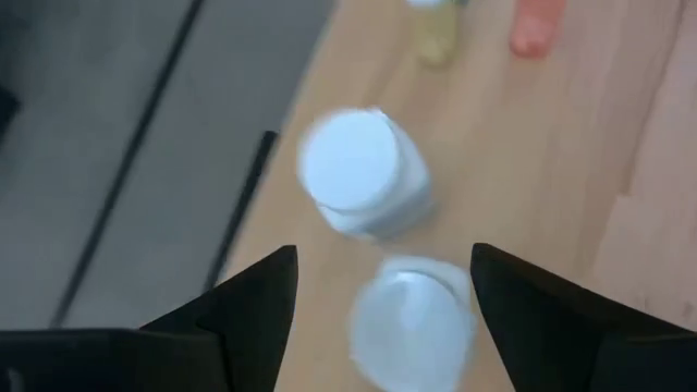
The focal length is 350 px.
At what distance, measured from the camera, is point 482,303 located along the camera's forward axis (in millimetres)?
99

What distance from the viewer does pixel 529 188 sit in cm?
30.9

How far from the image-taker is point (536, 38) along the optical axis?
1.082 feet

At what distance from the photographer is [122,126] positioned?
137.4 cm

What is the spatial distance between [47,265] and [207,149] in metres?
0.790

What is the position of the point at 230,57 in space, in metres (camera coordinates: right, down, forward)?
(-0.447, -0.524, 1.289)

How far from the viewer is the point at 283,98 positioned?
3.898 ft

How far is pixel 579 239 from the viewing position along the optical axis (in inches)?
11.43

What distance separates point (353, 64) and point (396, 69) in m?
0.049

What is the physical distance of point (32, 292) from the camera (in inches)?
52.34

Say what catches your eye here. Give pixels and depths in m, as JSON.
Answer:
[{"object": "shelf", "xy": [533, 163], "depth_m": 0.312}]

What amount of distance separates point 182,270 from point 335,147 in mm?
1156

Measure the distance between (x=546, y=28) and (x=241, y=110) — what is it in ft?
3.526

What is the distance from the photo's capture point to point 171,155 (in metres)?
1.278

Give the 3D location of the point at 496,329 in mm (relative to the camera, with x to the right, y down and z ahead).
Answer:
(38, 34, 92)

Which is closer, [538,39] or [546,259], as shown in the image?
[546,259]

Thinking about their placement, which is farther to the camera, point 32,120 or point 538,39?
point 32,120

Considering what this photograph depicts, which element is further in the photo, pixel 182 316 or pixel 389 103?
pixel 389 103
